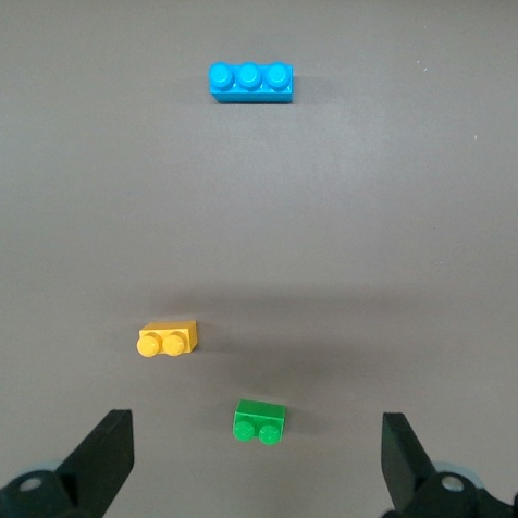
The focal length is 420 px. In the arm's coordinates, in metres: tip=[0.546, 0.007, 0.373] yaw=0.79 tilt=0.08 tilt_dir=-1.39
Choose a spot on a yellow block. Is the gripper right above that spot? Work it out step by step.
Yellow block: at (172, 338)
Where the gripper would land: (292, 263)
Error right in the picture ≈ -0.143 m
Error up in the picture ≈ -0.081 m
Picture right, in the arm's axes = (cos(yaw), sin(yaw)) = (cos(0.79), sin(0.79)) = (0.704, 0.710)
Picture up, in the arm's axes = (-sin(yaw), cos(yaw)) = (-0.710, 0.704)
Move = error right · picture right + error up · picture up = -0.143 · (0.704, 0.710) + (-0.081) · (-0.710, 0.704) = (-0.043, -0.159) m
Goal = tip + move = (0.546, 0.007) + (-0.043, -0.159) = (0.503, -0.152) m
Length of the move = √((-0.043)² + (-0.159)²) = 0.165 m
Lined up (within 0.02 m)? 0.165 ≥ 0.02, so no
